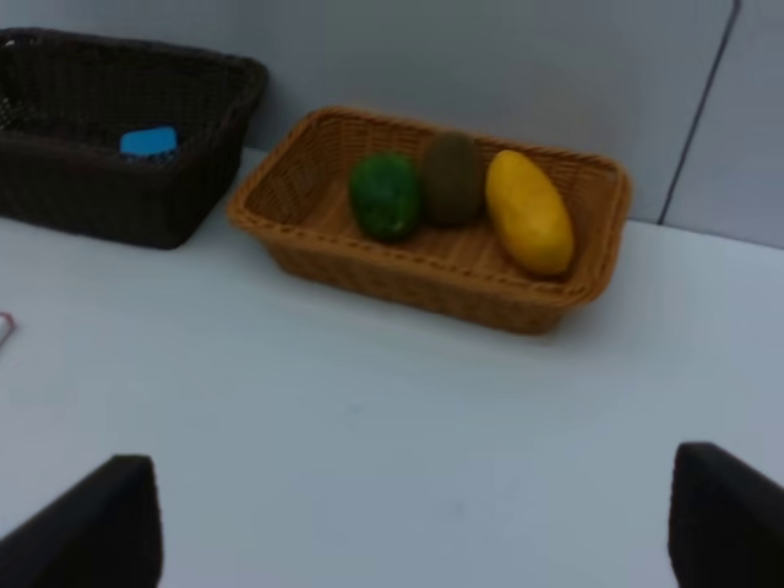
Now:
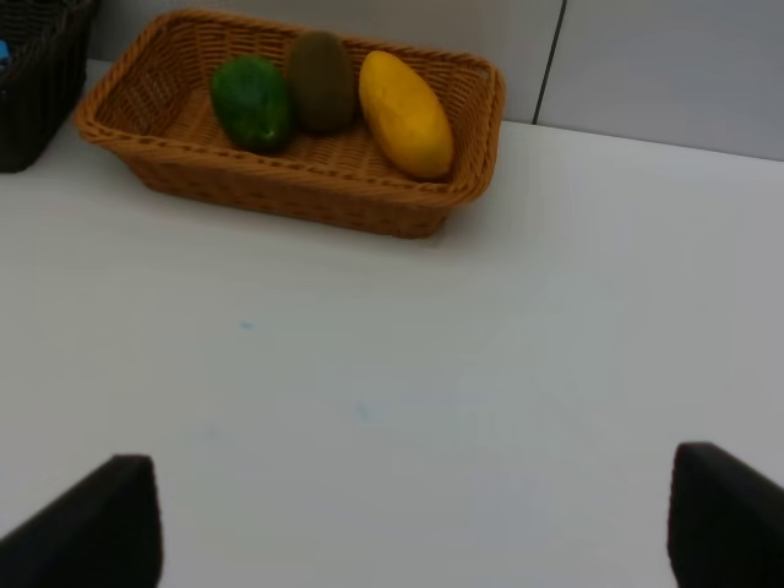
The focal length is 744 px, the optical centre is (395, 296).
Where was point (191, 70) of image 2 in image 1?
[333, 162]
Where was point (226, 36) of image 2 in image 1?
[366, 132]
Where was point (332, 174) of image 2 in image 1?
[452, 269]
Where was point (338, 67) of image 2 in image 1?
[467, 166]
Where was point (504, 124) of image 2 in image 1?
[627, 225]
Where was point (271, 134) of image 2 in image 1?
[399, 225]
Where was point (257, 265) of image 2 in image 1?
[375, 349]
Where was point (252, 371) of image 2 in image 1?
[360, 453]
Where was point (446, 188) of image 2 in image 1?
[562, 289]
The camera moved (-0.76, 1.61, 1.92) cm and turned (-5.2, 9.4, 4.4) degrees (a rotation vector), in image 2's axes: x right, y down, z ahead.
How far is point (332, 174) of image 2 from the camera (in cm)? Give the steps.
Match in image 1: (452, 269)
Lens distortion: small
Without the rotation = (452, 269) rotated by (5.2, -9.4, -4.4) degrees = (325, 201)
Shift in y = 201 − 174 = 27 px
Pixels from centre = 201 − 296 = -95 px
Depth = (focal length × move down − pixels from centre × move ahead) ÷ shift = (744 × 1.61 − (-95) × 1.92) ÷ 27 = (1197.84 − (-182.4)) ÷ 27 = 1380.24 ÷ 27 = 51.1 cm
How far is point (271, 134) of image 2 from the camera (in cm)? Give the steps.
Match in image 1: (399, 225)
Lens distortion: small
Without the rotation = (399, 225) rotated by (5.2, -9.4, -4.4) degrees = (267, 159)
Shift in y = 159 − 134 = 25 px
Pixels from centre = 159 − 296 = -137 px
Depth = (focal length × move down − pixels from centre × move ahead) ÷ shift = (744 × 1.61 − (-137) × 1.92) ÷ 25 = (1197.84 − (-263.04)) ÷ 25 = 1460.88 ÷ 25 = 58.4 cm
